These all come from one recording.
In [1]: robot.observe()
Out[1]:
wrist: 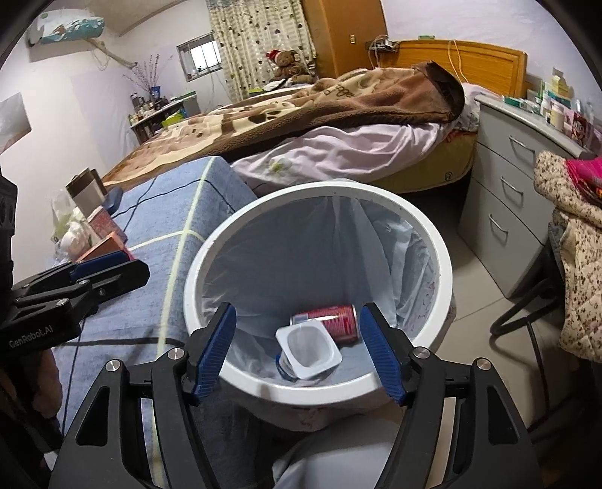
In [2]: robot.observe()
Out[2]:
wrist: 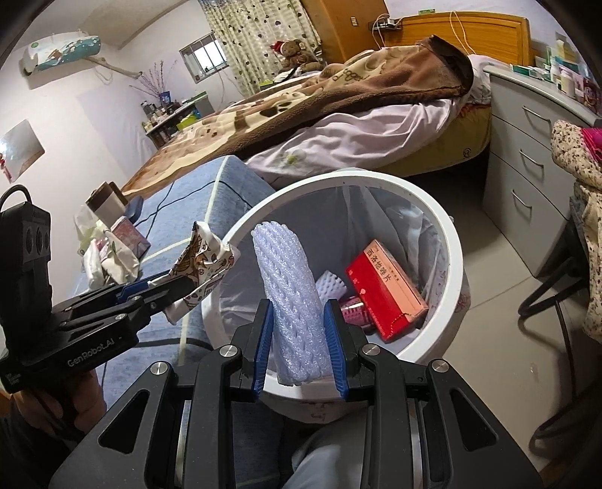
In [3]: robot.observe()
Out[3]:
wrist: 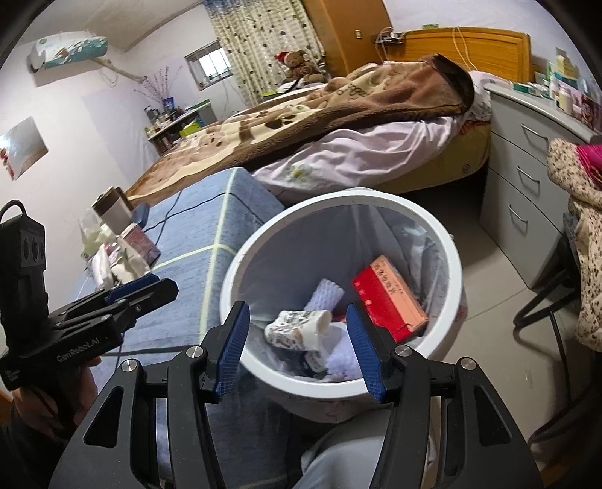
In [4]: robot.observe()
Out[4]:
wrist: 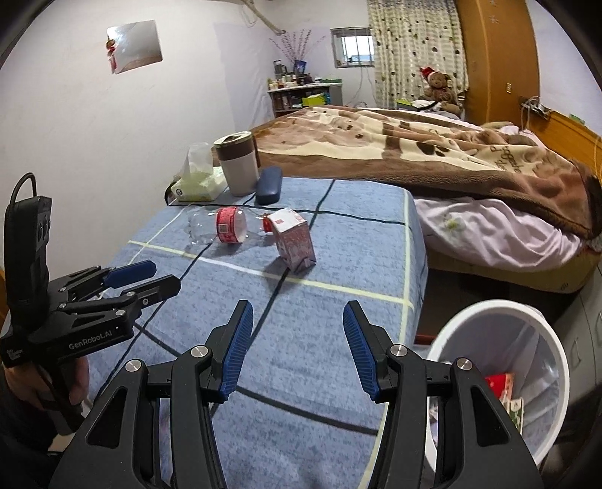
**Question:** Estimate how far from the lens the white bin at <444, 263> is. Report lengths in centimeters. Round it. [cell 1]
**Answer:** 16 centimeters

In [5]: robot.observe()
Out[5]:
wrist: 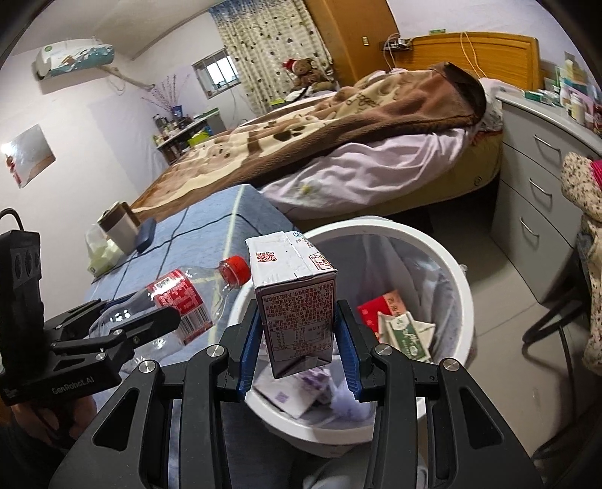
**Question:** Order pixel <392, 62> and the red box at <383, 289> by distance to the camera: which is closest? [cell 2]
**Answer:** The red box at <383, 289>

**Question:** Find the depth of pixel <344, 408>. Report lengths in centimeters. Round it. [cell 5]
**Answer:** 15 centimeters

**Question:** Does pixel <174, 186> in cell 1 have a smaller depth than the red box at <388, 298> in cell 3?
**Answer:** No

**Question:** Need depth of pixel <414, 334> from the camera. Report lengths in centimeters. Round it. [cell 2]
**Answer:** 20 centimeters

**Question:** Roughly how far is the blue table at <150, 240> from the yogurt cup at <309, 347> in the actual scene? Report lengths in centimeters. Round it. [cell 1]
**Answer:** 26 centimeters

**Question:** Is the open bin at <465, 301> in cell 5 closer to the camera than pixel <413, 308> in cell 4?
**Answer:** Yes

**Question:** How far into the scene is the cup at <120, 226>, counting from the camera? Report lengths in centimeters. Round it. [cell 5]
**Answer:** 48 centimeters

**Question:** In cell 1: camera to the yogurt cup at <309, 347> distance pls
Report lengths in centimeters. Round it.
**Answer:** 24 centimeters

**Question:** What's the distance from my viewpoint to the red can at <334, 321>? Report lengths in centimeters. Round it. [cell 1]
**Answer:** 28 centimeters

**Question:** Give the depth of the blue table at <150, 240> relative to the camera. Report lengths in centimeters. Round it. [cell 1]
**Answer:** 29 centimeters

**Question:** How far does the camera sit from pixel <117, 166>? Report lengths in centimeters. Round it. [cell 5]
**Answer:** 153 centimeters

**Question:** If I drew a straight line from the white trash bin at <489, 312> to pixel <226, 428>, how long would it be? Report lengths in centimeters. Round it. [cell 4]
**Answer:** 33 centimeters

